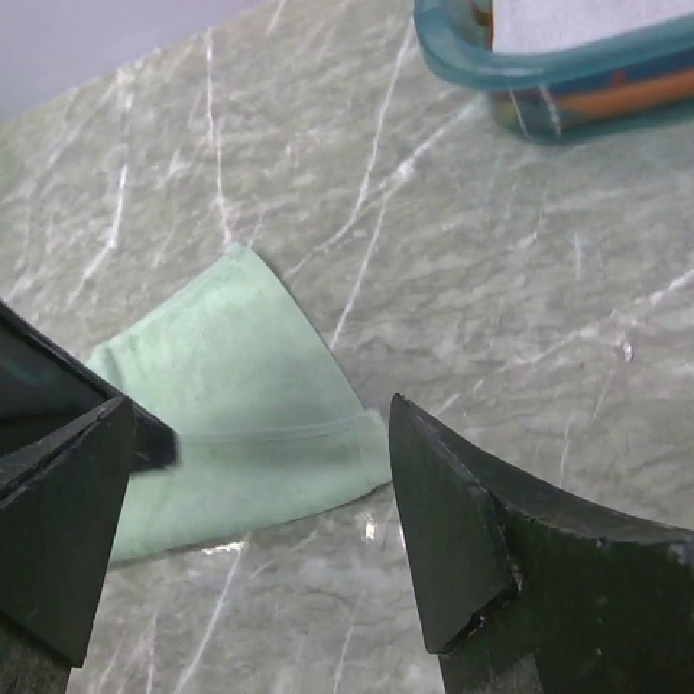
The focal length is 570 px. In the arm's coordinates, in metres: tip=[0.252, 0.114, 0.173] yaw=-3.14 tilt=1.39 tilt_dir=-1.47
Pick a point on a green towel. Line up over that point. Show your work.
Green towel: at (282, 444)
Going straight down, the gripper lands at: (430, 526)
Gap right in the image ≈ -0.083 m
Gap up in the image ≈ 0.054 m
Image right, in the arm's axes = (cos(yaw), sin(yaw)) = (cos(-3.14), sin(-3.14)) = (-1.000, -0.002)
Image up, in the arm's axes = (-sin(yaw), cos(yaw)) = (0.002, -1.000)
Move = gap right * image right + gap up * image up = -0.083 * (-1.000, -0.002) + 0.054 * (0.002, -1.000) = (0.083, -0.054) m
New position = tip + move = (0.252, 0.114) + (0.083, -0.054) = (0.335, 0.060) m
Length of the move = sqrt(0.083^2 + (-0.054)^2) = 0.099 m
Already lined up (within 0.02 m)? 0.099 >= 0.02, so no
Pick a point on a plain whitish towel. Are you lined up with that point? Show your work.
Plain whitish towel: at (525, 25)
Going straight down, the gripper lands at: (430, 526)
Gap right in the image ≈ 0.101 m
Gap up in the image ≈ 0.274 m
Image right, in the arm's axes = (cos(yaw), sin(yaw)) = (cos(-3.14), sin(-3.14)) = (-1.000, -0.002)
Image up, in the arm's axes = (-sin(yaw), cos(yaw)) = (0.002, -1.000)
Move = gap right * image right + gap up * image up = 0.101 * (-1.000, -0.002) + 0.274 * (0.002, -1.000) = (-0.100, -0.274) m
New position = tip + move = (0.252, 0.114) + (-0.100, -0.274) = (0.152, -0.160) m
Length of the move = sqrt((-0.100)^2 + (-0.274)^2) = 0.292 m
Lined up (within 0.02 m)? 0.292 >= 0.02, so no
